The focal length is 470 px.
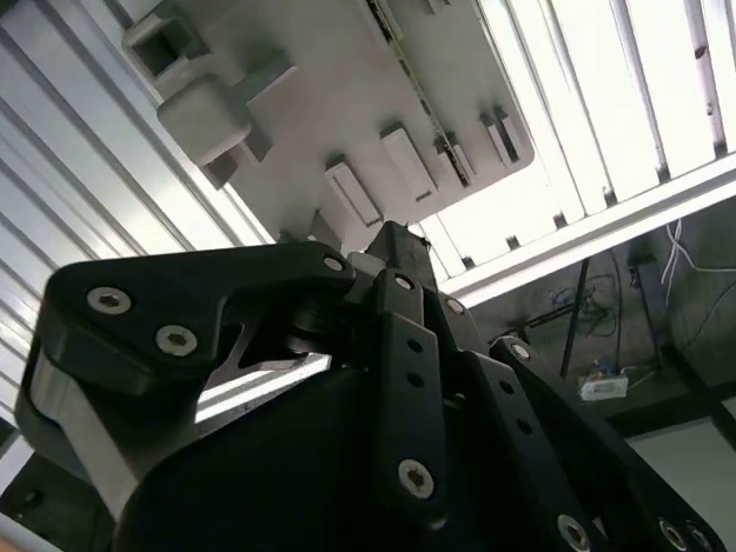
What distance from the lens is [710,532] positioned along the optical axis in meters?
0.09

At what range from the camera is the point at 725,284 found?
135.7cm

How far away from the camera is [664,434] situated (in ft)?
5.29

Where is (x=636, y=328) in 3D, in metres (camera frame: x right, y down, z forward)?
(0.845, 0.167, 1.456)

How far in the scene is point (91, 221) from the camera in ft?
1.25

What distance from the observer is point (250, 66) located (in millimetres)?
309

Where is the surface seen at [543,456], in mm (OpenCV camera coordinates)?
(31, 31, 81)

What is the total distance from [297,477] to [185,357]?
2.5 cm

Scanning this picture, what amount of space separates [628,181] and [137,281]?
0.37 metres

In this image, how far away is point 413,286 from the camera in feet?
0.42

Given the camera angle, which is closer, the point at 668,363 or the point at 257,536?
the point at 257,536

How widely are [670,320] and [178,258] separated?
1664 mm

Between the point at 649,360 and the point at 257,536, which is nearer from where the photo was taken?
the point at 257,536

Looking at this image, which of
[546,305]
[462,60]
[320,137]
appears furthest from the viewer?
[546,305]

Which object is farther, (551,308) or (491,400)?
(551,308)

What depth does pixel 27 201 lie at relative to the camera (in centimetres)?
37.3

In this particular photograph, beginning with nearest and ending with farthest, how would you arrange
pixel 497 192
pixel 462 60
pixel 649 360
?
pixel 462 60
pixel 497 192
pixel 649 360

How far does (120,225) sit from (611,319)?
143.8 centimetres

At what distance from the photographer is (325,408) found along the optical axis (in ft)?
0.26

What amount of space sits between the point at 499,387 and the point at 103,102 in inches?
13.84

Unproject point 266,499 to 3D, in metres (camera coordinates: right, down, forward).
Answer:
(-0.013, 0.029, 0.061)

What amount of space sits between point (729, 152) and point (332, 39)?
0.971ft

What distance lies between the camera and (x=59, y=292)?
72mm
